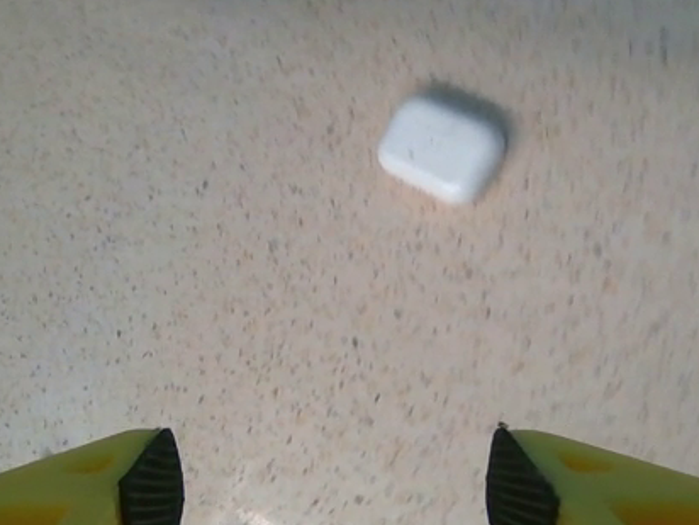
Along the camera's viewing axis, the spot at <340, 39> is thirty-seven centimetres out.
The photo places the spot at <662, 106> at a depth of thirty centimetres.
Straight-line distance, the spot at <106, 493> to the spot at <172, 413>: thirty-two centimetres.
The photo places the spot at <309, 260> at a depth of thirty-six centimetres.
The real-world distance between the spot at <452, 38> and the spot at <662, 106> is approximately eleven centimetres.
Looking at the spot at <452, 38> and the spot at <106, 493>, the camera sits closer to the spot at <106, 493>.
